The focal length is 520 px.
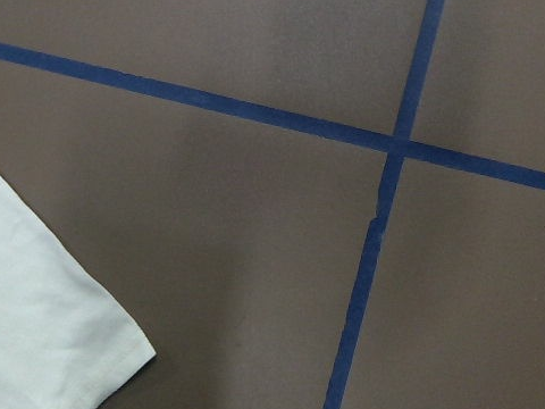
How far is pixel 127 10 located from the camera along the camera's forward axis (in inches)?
12.32

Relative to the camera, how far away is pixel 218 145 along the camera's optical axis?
31.7 cm

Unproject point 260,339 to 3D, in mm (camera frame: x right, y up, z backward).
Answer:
(-7, -82, -321)

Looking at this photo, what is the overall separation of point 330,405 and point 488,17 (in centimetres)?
24.9

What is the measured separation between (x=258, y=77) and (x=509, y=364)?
0.747 ft

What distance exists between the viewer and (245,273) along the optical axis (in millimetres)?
319

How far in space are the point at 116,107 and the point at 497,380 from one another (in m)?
0.283

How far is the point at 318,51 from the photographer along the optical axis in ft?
1.031

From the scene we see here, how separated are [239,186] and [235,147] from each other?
0.95 inches

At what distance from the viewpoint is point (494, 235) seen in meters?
0.319

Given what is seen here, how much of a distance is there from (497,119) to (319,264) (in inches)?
5.32

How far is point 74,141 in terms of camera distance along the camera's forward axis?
0.317 m

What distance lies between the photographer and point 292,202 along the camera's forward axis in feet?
1.043

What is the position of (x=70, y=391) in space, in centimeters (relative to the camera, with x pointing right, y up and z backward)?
(-12.2, -11.3, -31.4)

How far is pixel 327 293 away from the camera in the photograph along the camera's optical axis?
0.320 meters

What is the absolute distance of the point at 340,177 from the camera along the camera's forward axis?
0.317 meters

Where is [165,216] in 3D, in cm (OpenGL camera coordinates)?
(-6.6, -0.7, -31.9)

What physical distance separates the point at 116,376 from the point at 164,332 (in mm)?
38
